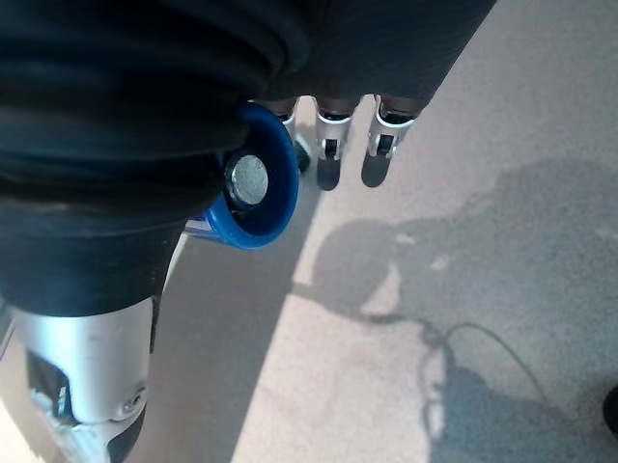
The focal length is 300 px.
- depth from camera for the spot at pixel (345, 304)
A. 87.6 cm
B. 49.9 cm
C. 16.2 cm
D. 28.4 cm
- B
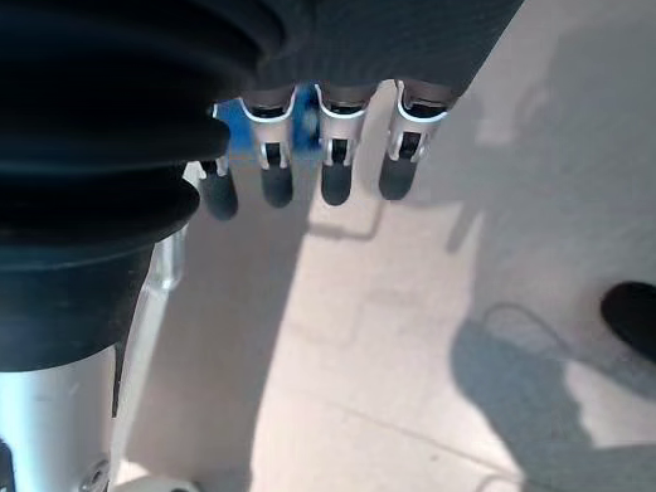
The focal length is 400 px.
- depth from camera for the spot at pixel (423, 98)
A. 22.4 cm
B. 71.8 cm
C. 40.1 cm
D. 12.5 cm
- D
